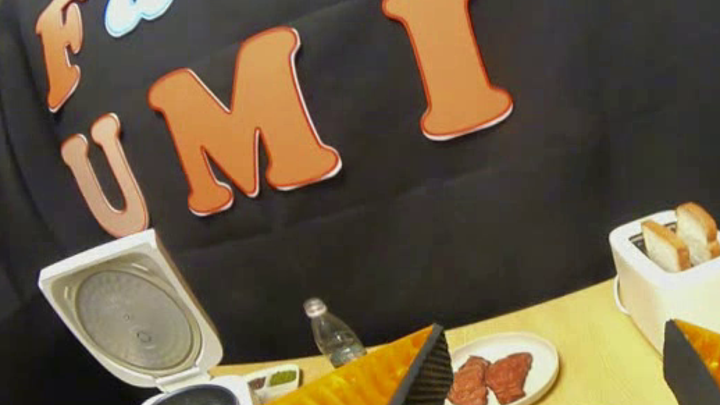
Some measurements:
Do you have the white toaster in sight? yes
Estimate how far from the lens the spot at pixel (496,52) is. Use inches. Tell me briefly. It's roughly 26 inches from the lens.
Check whether the camera can see a small dish. yes
